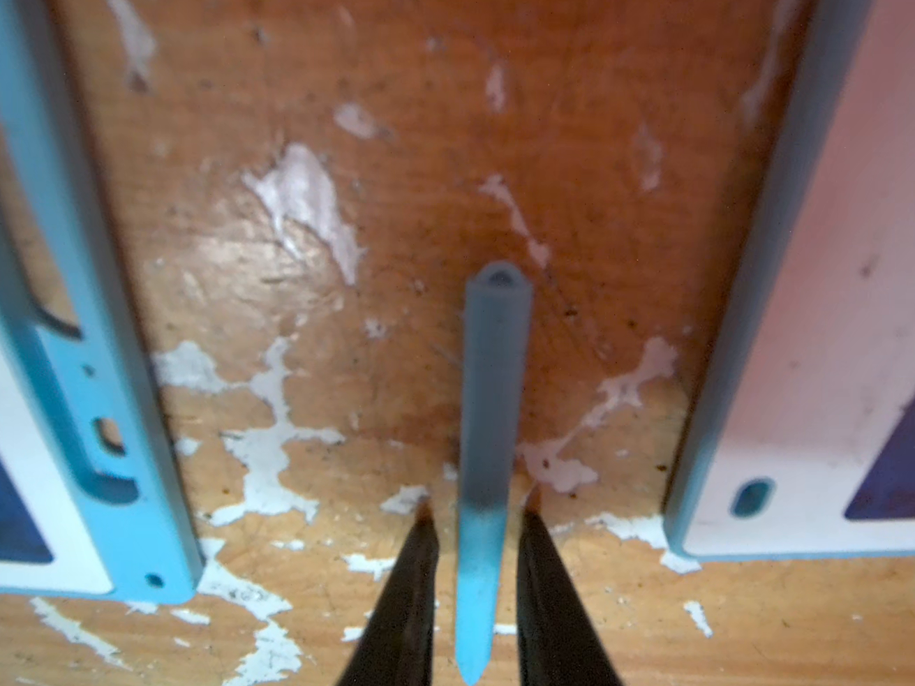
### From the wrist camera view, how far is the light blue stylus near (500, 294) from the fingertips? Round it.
Around 6 centimeters, I'd say.

